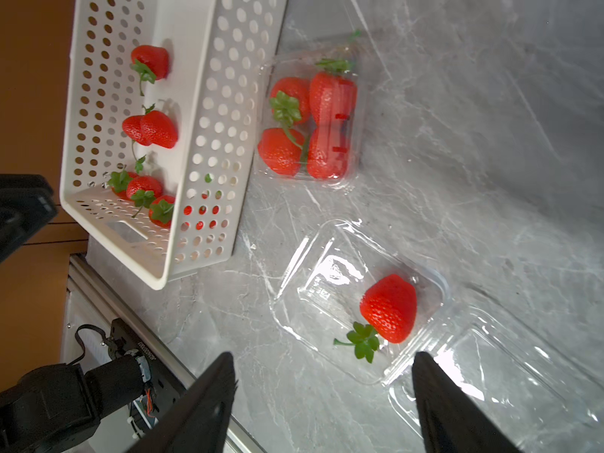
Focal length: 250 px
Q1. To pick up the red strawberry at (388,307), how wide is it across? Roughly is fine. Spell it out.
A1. Forty-one millimetres

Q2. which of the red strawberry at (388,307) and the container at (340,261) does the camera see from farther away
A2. The container

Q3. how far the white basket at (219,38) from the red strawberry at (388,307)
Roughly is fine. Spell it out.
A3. Two hundred thirty-four millimetres

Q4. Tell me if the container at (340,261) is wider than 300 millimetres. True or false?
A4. False

